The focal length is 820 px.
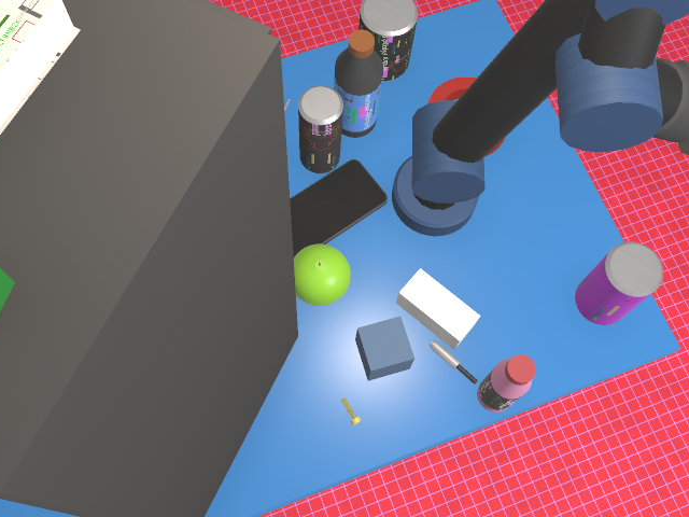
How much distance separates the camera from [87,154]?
0.409 m

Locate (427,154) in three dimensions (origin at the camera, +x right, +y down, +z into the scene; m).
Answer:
(0.093, -0.116, 0.913)

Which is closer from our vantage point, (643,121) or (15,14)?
(15,14)

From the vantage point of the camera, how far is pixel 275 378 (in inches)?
38.02

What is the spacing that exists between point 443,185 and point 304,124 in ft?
0.594

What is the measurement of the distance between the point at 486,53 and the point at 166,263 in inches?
32.94

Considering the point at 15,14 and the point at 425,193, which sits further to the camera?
the point at 425,193

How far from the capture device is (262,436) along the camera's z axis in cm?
95.0

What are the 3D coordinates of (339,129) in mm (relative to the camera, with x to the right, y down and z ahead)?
(-6, -156, 989)

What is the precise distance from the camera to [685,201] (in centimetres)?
180.5

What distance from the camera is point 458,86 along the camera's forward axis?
3.612 feet

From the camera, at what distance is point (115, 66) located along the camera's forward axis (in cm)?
42.8

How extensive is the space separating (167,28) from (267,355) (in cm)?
46.5

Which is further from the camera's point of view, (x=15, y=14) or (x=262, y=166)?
(x=262, y=166)

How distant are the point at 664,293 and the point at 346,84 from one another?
3.428 feet

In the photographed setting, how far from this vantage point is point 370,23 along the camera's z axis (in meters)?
1.029

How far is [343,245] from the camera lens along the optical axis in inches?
40.91
